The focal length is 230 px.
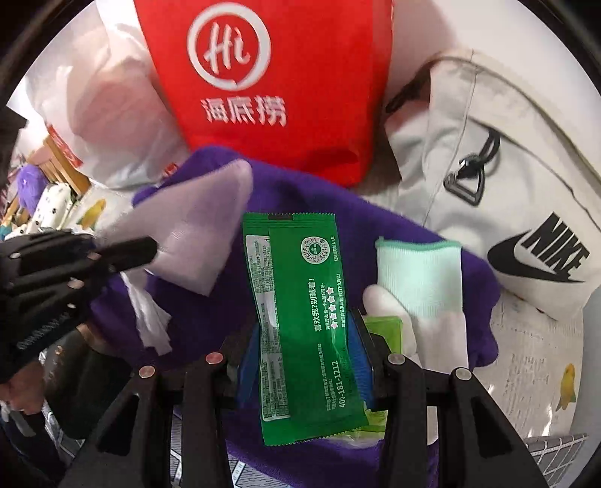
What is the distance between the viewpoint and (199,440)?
0.131ft

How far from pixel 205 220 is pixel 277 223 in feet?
0.22

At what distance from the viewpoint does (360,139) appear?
0.17 m

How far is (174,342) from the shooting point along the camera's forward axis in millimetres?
158

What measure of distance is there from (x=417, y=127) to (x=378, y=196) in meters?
0.09

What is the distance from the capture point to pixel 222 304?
0.18m

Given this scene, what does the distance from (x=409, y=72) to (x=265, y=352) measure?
28.3 cm

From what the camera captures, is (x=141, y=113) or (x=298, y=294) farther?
(x=141, y=113)

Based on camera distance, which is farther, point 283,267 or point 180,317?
point 180,317

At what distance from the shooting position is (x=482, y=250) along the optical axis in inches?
5.94

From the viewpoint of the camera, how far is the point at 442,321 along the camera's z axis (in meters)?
0.13

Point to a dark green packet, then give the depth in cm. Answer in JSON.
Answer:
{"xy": [301, 300], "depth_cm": 11.5}

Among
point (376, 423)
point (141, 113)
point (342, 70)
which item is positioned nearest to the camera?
point (376, 423)

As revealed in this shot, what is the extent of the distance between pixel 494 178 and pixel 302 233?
150mm

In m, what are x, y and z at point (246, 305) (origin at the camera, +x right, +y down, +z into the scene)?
(-0.046, 0.039, 0.176)

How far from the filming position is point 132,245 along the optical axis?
0.11 meters

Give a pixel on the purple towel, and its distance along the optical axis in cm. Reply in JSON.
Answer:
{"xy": [301, 195], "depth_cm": 20.3}

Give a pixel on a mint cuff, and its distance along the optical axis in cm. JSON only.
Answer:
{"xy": [417, 278], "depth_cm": 15.2}

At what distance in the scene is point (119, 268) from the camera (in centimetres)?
10.4

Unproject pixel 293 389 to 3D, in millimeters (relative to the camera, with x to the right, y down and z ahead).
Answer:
(-6, 65, 98)
